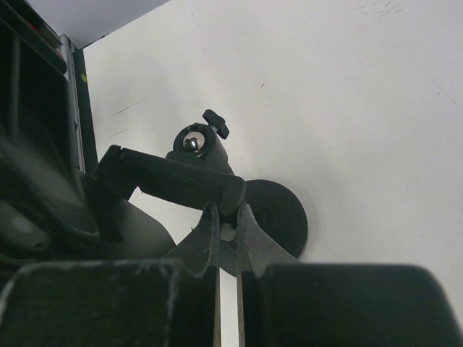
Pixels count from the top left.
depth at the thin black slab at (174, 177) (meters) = 0.141
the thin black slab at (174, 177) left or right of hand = left
